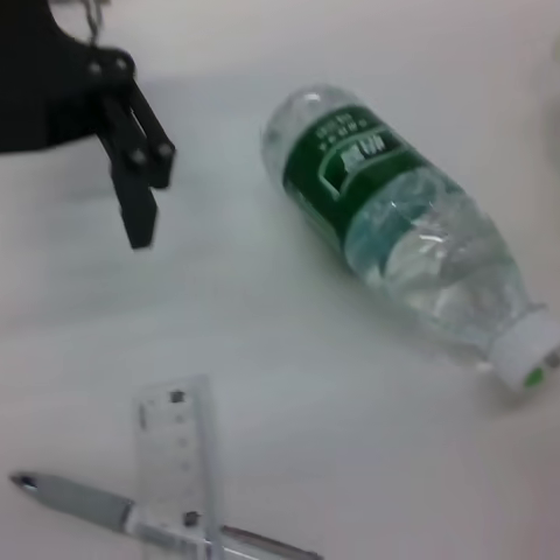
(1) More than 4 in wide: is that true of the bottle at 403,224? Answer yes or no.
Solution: no
